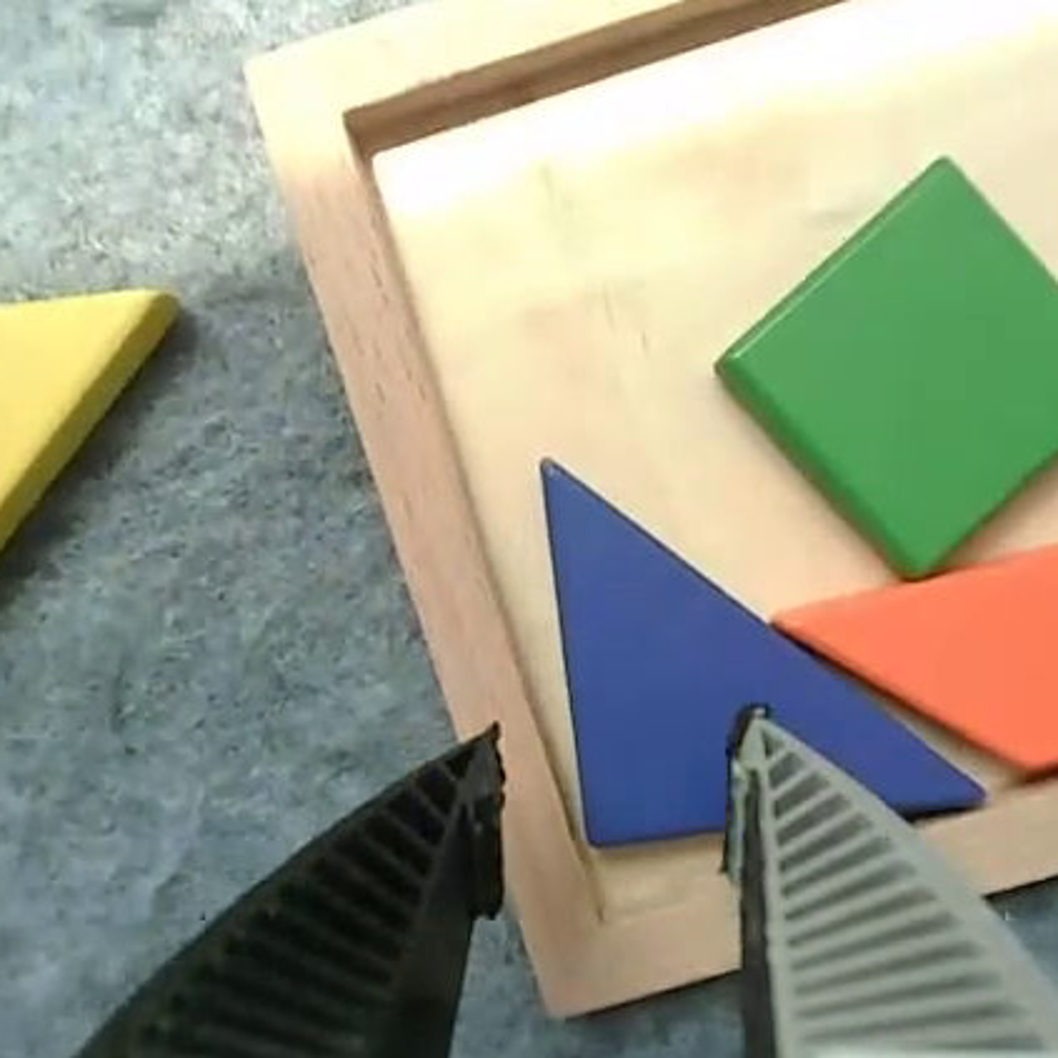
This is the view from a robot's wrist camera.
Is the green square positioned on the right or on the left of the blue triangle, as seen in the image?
right
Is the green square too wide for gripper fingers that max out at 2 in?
No
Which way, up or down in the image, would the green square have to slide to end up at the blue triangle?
down
